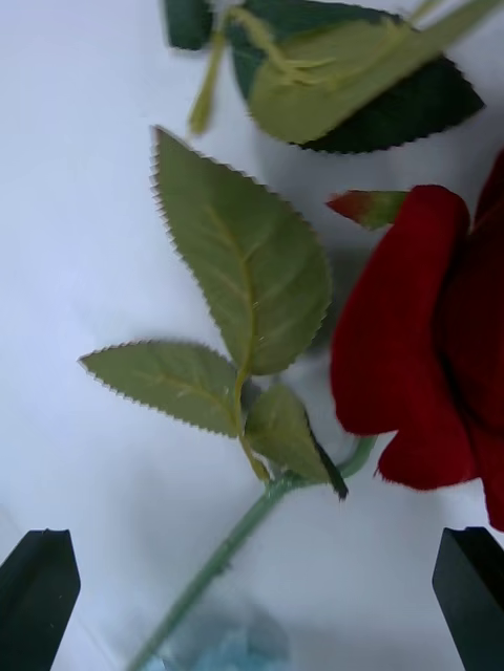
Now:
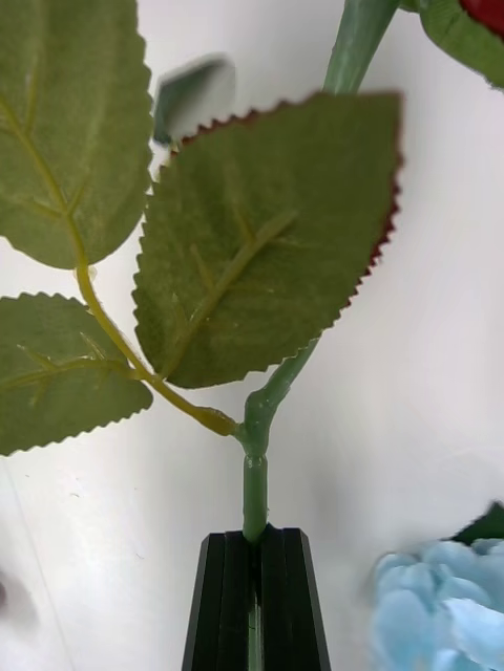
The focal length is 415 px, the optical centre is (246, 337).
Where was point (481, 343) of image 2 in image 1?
out of view
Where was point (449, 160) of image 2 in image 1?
out of view
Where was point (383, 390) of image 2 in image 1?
out of view
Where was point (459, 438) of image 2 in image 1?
out of view
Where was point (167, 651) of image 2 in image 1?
out of view
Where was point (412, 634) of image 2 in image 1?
out of view
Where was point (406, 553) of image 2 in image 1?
out of view
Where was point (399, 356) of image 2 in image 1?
out of view
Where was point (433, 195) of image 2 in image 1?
out of view
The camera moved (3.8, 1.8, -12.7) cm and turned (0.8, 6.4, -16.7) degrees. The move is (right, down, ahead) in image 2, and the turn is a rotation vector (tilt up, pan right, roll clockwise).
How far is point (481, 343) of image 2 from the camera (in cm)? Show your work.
Match in image 1: out of view, so can't triangulate
Depth by eye ≈ 20.3 cm
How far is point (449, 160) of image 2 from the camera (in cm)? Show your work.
Match in image 1: out of view, so can't triangulate
Depth by eye ≈ 19.0 cm
